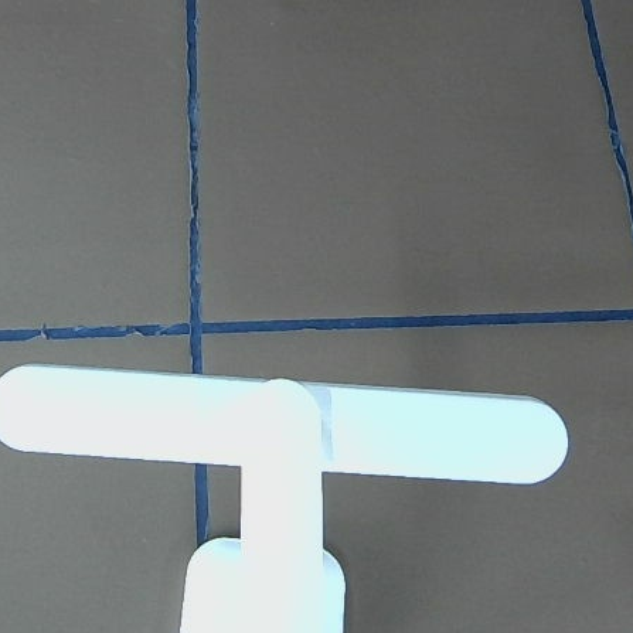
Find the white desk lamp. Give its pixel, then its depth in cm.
(261, 618), 42.3 cm
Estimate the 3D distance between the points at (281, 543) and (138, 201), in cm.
48.9
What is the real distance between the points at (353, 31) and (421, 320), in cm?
30.1
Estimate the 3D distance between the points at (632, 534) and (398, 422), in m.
0.422
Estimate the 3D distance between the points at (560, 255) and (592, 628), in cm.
30.9
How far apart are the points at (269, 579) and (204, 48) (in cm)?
61.9
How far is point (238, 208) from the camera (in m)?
0.881
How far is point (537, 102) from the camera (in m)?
0.944
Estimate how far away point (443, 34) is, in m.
0.970
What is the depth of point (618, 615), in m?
0.754
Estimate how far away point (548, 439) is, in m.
0.464
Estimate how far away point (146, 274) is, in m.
0.852
